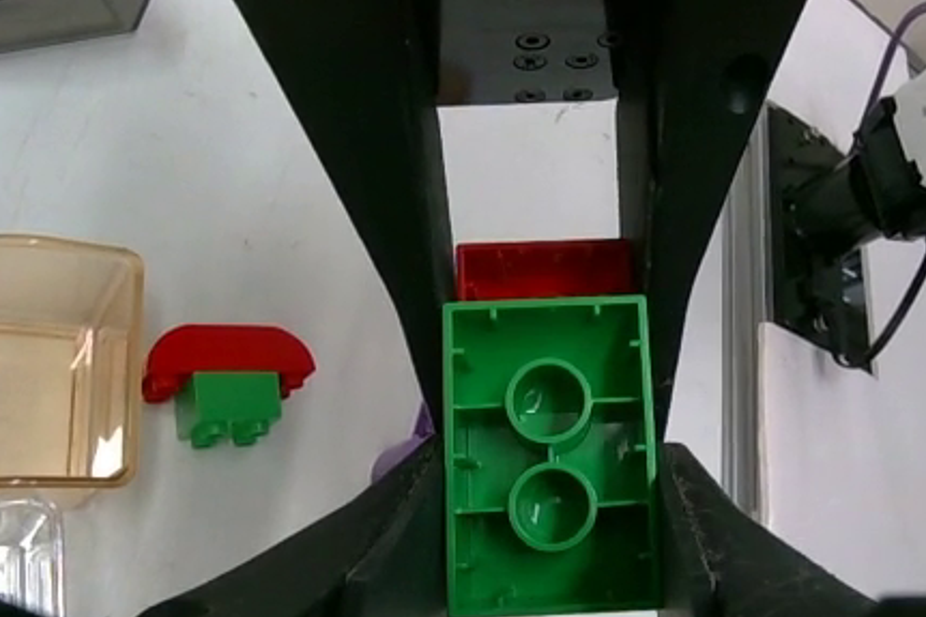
- From which side should air be blown at the red lego at (190, 347) to move it toward the photo's middle, right or left?
A) left
B) right
- A
- Measuring each object's horizontal distance from the right edge of the image, which is closer, the red lego at (190, 347) or the green brick at (548, 377)?
A) the red lego
B) the green brick
- B
